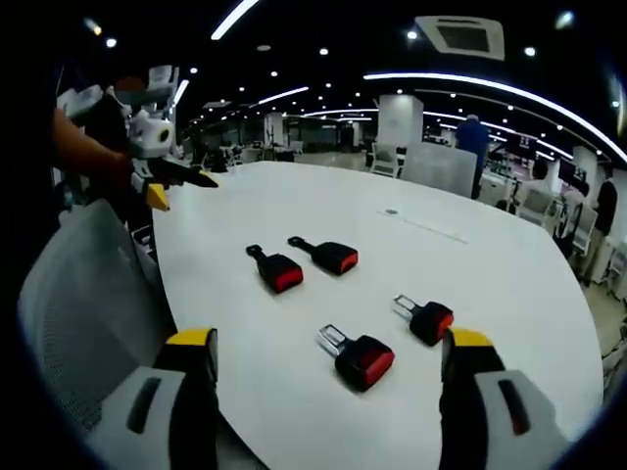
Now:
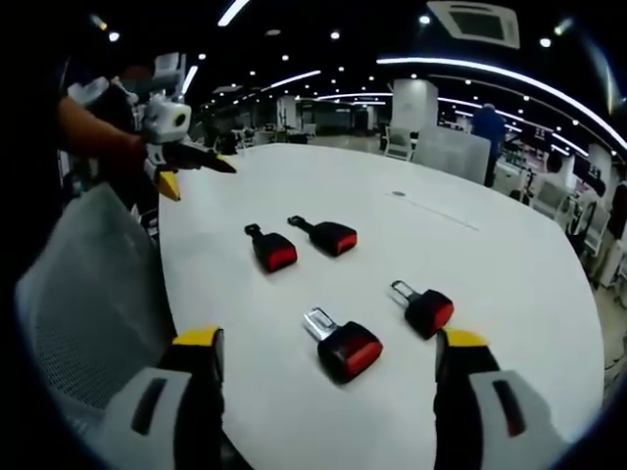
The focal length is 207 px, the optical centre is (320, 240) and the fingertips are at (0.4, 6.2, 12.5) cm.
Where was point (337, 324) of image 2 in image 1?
[350, 339]
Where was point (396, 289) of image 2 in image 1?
[399, 303]
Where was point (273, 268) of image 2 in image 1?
[281, 289]
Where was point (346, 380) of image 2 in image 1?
[364, 389]
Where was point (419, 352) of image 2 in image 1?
[426, 359]
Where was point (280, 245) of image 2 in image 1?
[286, 266]
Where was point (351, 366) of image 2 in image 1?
[368, 376]
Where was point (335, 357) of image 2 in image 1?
[354, 369]
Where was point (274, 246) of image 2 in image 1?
[280, 267]
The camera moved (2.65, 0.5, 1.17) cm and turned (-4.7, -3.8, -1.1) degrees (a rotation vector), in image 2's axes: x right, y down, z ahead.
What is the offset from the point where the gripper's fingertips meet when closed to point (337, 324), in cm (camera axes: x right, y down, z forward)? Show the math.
In image 1: (350, 339)
Lens distortion: small
Corrected for the turn = (350, 339) rotated by (4.7, 3.8, 1.1) degrees = (361, 321)
Shift in x = 361 - 337 = 24 px
Pixels from centre = 361 - 320 = 41 px
Depth = (focal length * move right - pixels from centre * move ahead) / shift = (207 * 2.65 - 41 * 1.17) / 24 = (548.55 - 47.97) / 24 = 500.58 / 24 = 20.9 cm
Right of the camera ~ 1.8 cm
Down from the camera ~ 9.1 cm
Offset = (right, down, depth) - fingertips = (1.8, 9.1, 20.9) - (0.4, 6.2, 12.5) = (1.4, 2.9, 8.4) cm
Is that point where the fingertips would close? no
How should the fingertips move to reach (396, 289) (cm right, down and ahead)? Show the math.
In image 1: (399, 303)
Lens distortion: too large to triangulate
Depth by eye ~ 24.3 cm
Right of the camera ~ 9.5 cm
Down from the camera ~ 6.2 cm
Offset = (right, down, depth) - fingertips = (9.5, 6.2, 24.3) - (0.4, 6.2, 12.5) = (9.1, 0.0, 11.8) cm
Is that point where the fingertips would close? no
